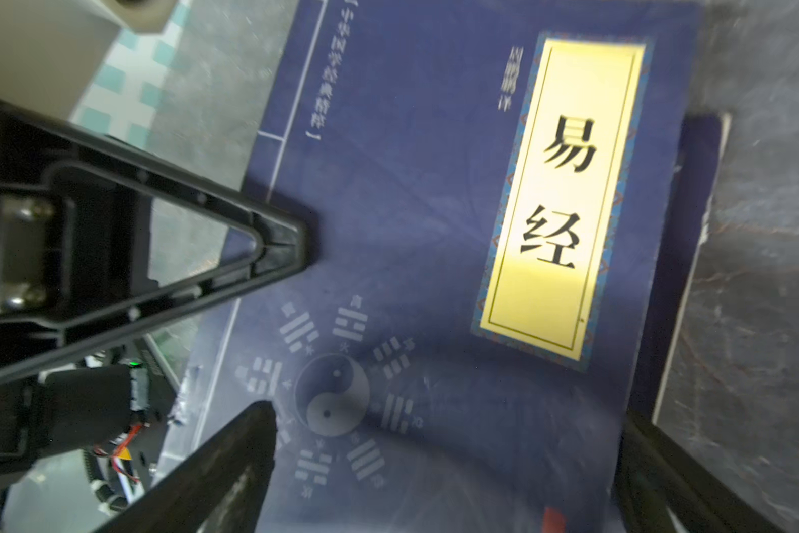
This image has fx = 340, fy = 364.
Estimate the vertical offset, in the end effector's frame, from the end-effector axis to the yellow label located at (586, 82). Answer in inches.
3.2 inches up.
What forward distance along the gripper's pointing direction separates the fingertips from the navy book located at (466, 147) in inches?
Approx. 1.8 inches.
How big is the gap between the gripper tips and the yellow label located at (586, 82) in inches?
Approx. 4.2 inches.
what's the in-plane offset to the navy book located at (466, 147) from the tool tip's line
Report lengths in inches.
0.3 inches right; 2.5 inches up.
